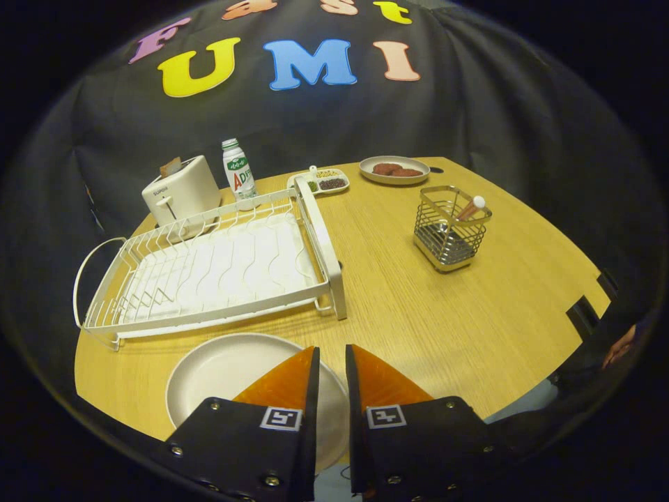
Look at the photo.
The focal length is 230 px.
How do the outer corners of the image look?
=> Dark, almost black
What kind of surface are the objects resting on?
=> A light wooden tabletop
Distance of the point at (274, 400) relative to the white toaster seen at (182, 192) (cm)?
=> 43.5
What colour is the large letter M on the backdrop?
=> Blue
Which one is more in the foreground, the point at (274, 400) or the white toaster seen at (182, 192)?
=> point at (274, 400)
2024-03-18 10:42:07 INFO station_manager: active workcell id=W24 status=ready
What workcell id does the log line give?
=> W24
